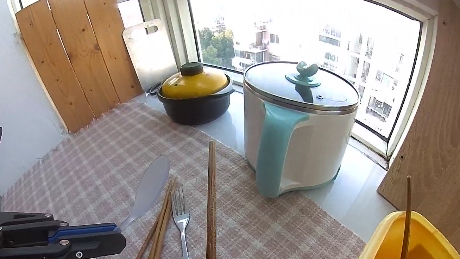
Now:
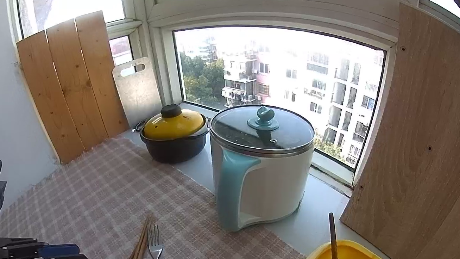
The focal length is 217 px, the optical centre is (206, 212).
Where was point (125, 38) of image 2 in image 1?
[135, 1]
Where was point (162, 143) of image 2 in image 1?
[183, 102]
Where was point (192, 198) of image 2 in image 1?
[220, 161]
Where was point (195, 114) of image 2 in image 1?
[217, 73]
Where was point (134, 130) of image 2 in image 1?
[148, 93]
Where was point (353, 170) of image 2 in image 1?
[386, 139]
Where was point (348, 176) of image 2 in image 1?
[382, 146]
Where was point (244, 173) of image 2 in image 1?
[291, 130]
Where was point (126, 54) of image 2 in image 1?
[136, 17]
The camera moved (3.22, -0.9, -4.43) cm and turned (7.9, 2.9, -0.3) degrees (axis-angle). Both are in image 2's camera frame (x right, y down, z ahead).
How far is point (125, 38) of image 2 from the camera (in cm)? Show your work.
Same point in image 1: (135, 1)
Lens distortion: too large to triangulate
Estimated depth: about 52.8 cm
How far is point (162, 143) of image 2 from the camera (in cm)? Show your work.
Same point in image 1: (183, 102)
Lens distortion: too large to triangulate
Estimated depth: about 45.1 cm
